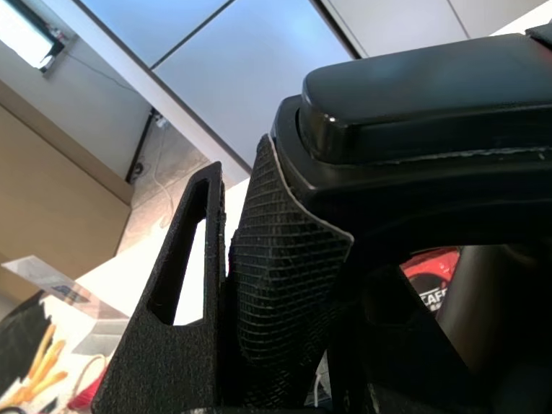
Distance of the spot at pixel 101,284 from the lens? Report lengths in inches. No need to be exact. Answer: 29
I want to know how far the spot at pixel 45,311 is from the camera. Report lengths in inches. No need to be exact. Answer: 32
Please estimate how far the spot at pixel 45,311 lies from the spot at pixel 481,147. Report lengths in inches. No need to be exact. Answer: 35
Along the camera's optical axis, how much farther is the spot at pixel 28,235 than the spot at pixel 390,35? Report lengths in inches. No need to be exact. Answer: 27
